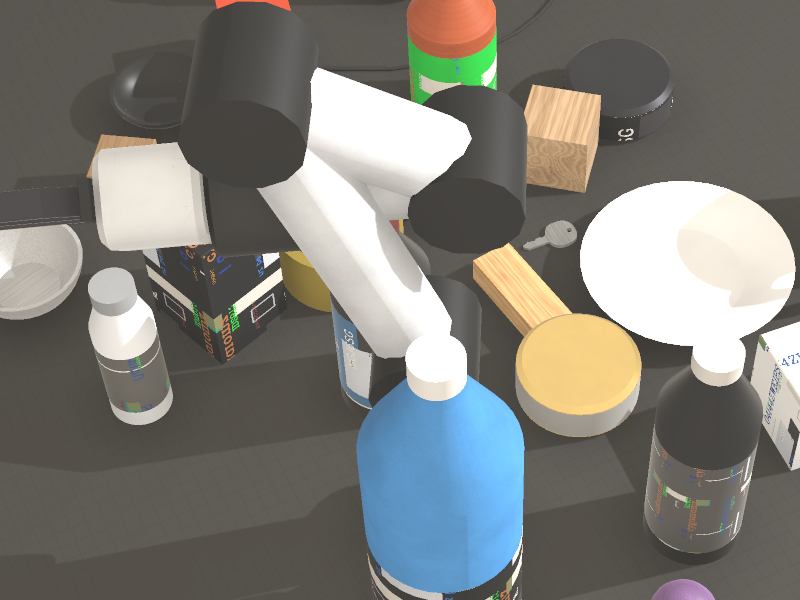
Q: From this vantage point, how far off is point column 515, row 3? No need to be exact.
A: 1.5m
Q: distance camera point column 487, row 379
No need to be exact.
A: 1.3m
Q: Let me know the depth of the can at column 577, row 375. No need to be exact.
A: 1.2m
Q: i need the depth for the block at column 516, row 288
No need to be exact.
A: 1.3m
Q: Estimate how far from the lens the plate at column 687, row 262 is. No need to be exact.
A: 1.3m
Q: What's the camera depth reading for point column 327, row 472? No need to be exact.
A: 1.2m
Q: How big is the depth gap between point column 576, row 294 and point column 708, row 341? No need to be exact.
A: 0.3m
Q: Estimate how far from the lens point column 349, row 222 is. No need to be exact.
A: 0.9m
